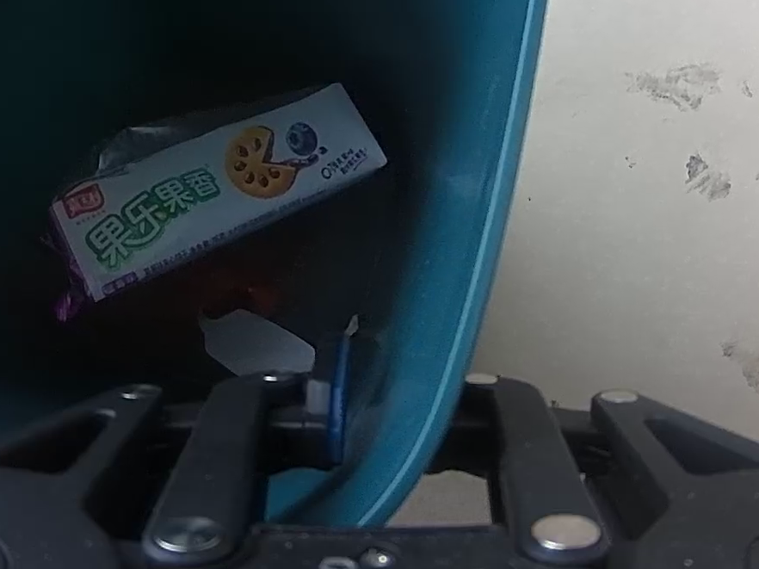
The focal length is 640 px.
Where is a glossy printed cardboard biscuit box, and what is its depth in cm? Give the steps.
Location: (213, 194)
Opposite edges: (195, 137), (238, 236)
Size in pixels = sqrt((238 - 195)**2 + (236 - 137)**2) = 108 px
Actual size ~ 5.2 cm
Depth = focal length * actual size / size in pixels = 640 * 5.2 / 108 = 30.8 cm
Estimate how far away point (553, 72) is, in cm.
40.9
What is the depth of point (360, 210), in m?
0.34
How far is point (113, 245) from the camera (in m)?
0.28
